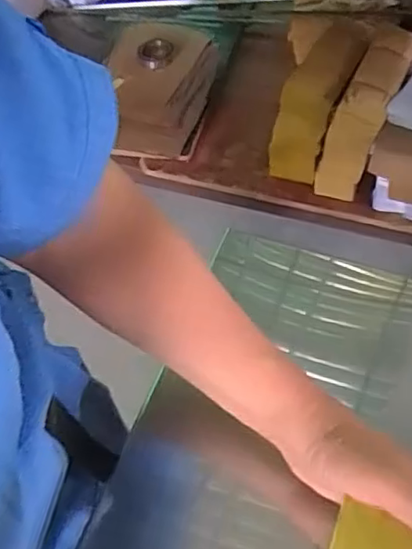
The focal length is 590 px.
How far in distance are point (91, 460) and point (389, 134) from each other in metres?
0.672

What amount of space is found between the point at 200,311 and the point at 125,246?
0.202 feet

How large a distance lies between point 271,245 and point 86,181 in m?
0.883

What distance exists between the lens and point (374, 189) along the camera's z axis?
103.9cm

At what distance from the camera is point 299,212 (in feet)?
3.625

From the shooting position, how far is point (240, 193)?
1109mm

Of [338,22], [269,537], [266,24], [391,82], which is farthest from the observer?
[266,24]

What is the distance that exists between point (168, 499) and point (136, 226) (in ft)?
1.312

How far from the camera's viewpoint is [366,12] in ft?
3.416

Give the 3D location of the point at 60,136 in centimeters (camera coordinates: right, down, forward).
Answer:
(-7.8, -7.5, 32.1)

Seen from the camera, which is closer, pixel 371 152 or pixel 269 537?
pixel 269 537

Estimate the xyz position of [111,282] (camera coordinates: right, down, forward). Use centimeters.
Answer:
(-5.8, 0.3, 38.1)

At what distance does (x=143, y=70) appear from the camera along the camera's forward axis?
1.143 m

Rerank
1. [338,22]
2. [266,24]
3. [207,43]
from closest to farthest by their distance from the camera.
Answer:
[338,22] → [207,43] → [266,24]

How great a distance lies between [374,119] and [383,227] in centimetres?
21.9

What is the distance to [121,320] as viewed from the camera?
399 mm

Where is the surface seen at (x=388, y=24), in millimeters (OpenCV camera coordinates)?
(336, -460, 1019)

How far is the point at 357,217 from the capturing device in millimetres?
1062

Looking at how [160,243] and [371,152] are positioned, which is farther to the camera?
[371,152]

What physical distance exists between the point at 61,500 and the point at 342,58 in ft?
2.720

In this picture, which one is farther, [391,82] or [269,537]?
[391,82]

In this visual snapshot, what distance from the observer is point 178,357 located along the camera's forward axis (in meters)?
0.395

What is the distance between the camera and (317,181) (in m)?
1.080
